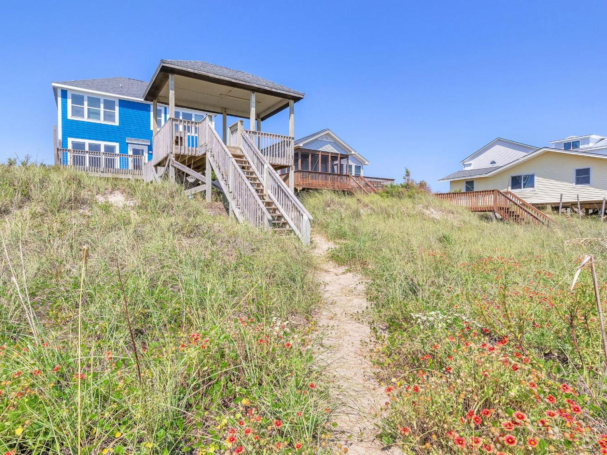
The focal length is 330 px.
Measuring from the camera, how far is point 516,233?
11271 mm

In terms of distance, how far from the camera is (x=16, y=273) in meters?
4.49

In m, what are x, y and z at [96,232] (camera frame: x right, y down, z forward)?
(-4.11, 0.10, 6.45)

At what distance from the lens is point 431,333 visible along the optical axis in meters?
3.75

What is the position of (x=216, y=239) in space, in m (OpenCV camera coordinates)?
(-1.97, 0.27, 7.42)

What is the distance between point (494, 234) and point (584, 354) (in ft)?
29.5

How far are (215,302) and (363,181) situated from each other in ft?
61.6

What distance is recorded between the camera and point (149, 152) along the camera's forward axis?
24.1 metres

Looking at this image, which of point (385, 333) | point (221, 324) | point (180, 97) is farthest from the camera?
point (180, 97)

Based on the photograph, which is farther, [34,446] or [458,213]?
[458,213]

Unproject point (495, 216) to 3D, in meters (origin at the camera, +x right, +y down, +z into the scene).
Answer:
(11.08, -0.65, 19.41)

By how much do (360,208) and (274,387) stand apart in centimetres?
1305

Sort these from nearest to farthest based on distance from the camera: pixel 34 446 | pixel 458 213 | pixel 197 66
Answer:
pixel 34 446 → pixel 197 66 → pixel 458 213

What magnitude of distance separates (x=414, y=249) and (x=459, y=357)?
15.6ft

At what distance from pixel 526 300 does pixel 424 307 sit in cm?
116

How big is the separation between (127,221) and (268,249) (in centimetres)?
352

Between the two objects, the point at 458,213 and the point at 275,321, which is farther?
the point at 458,213

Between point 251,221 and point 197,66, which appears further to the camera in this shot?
point 197,66

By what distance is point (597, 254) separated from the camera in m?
7.13

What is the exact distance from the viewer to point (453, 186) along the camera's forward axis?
30719mm

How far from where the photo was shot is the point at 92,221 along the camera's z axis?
7180mm

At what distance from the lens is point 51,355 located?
2.72 metres

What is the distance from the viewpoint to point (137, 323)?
3724mm
